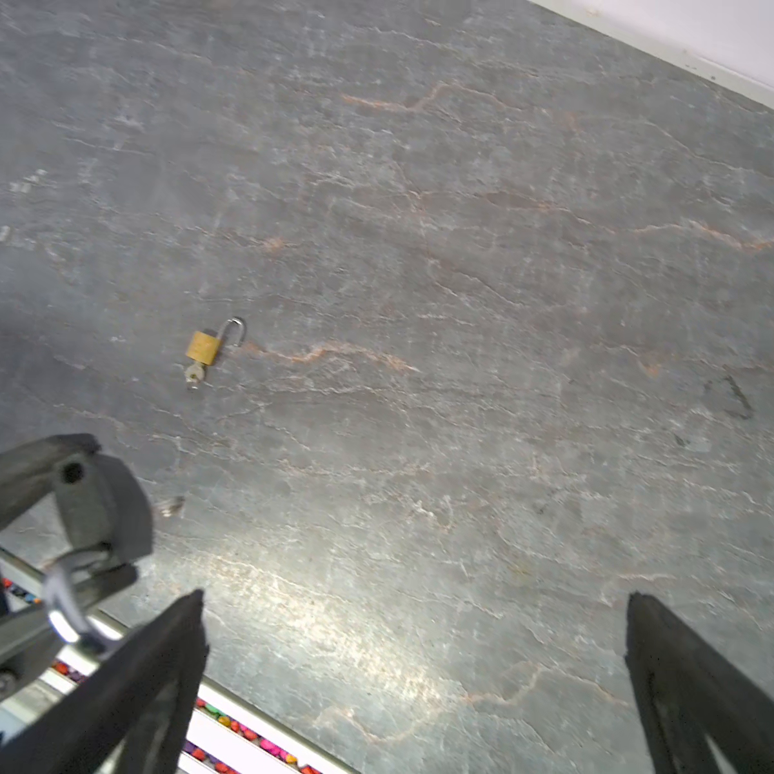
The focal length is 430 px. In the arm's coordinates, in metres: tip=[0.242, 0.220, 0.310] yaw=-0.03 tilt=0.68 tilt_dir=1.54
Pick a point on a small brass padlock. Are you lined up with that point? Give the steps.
Small brass padlock: at (204, 346)
Going straight down, the gripper lands at: (410, 507)
Error right in the image ≈ -0.191 m
Error up in the image ≈ 0.137 m
Image right, in the arm's axes = (cos(yaw), sin(yaw)) = (cos(-0.03), sin(-0.03)) = (1.000, -0.030)
Image up, in the arm's axes = (-sin(yaw), cos(yaw)) = (0.030, 1.000)
Move = error right × image right + error up × image up = -0.191 × (1.000, -0.030) + 0.137 × (0.030, 1.000) = (-0.187, 0.143) m
Goal = tip + move = (0.242, 0.220) + (-0.187, 0.143) = (0.055, 0.363) m
Length of the move = √((-0.187)² + 0.143²) = 0.235 m
Lined up (within 0.02 m)? 0.235 ≥ 0.02, so no
